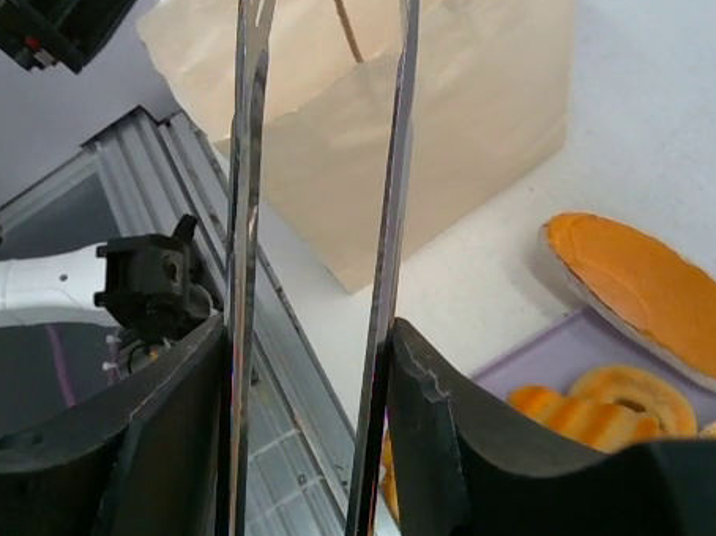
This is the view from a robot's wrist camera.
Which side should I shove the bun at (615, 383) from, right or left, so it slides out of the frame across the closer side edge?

left

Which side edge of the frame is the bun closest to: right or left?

right

